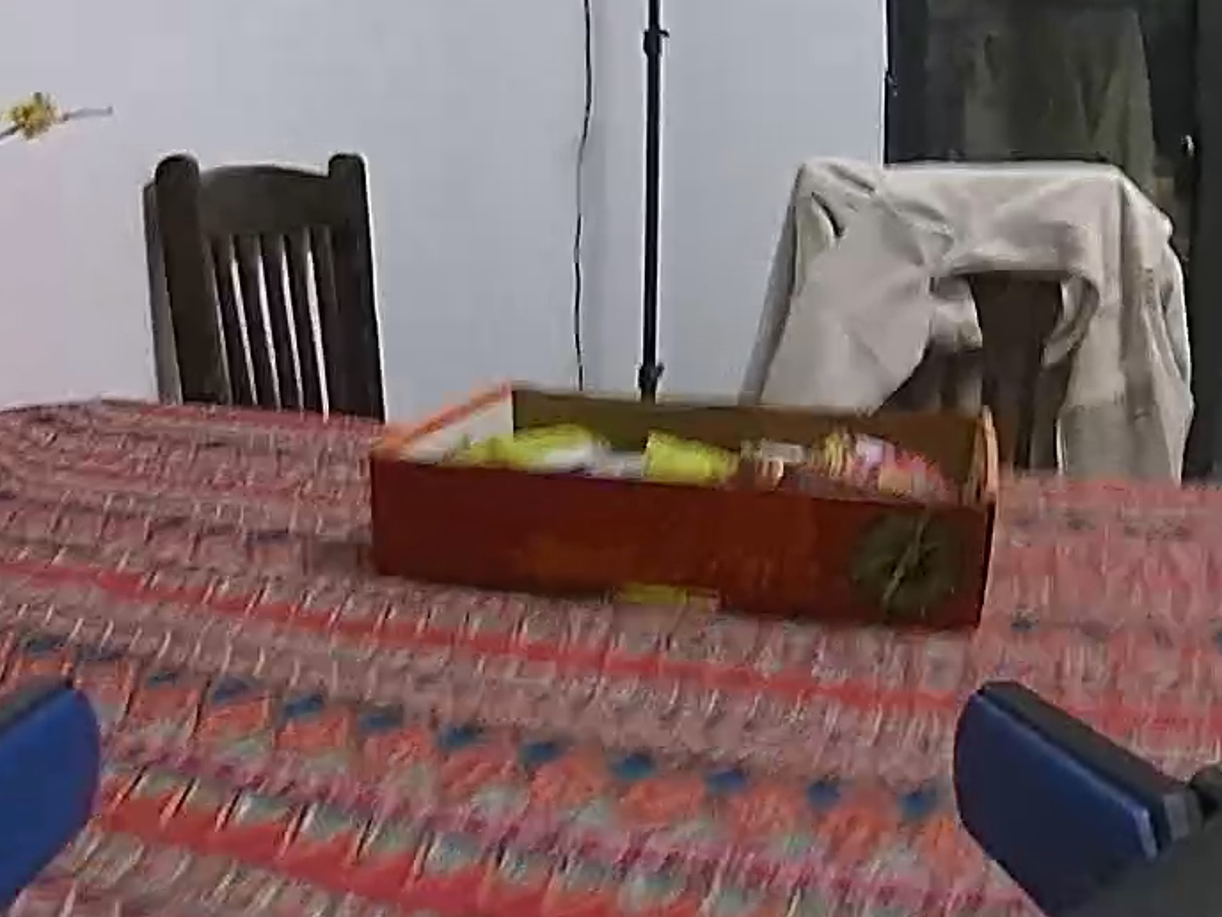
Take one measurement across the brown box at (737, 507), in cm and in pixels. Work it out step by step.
True span ≈ 31.6 cm
Edge pixels: (370, 486), (993, 522)
Span in pixels = √((993 - 370)² + (522 - 486)²) = 624 px
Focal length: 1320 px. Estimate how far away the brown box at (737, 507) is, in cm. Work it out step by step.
Depth = focal length · true span / span in pixels = 1320 · 31.6 / 624 = 66.8 cm
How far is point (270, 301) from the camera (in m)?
1.418
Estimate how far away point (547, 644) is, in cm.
60.3
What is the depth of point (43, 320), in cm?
112.4
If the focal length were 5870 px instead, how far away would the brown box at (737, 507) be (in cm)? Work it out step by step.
Depth = focal length · true span / span in pixels = 5870 · 31.6 / 624 = 297.3 cm
